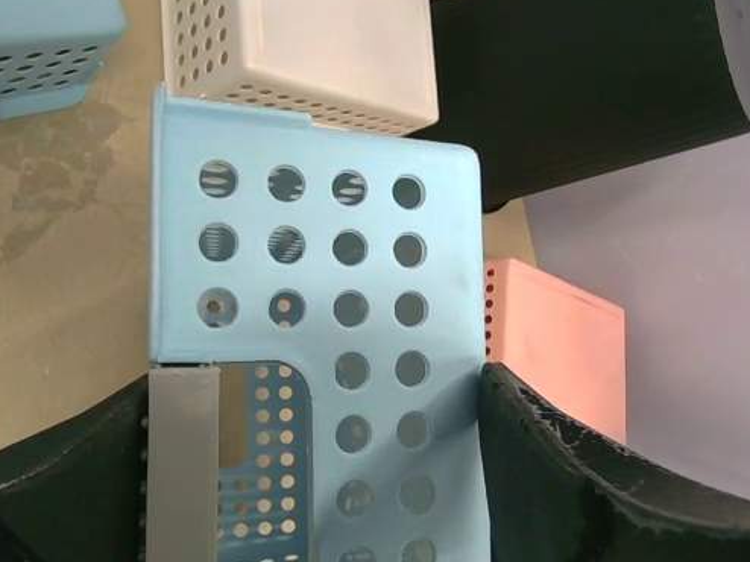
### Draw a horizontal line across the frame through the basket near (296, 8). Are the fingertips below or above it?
In the frame, the fingertips are below the basket near (296, 8).

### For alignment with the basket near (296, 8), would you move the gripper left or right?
left

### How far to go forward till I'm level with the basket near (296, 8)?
The basket near (296, 8) is 28.1 centimeters ahead.

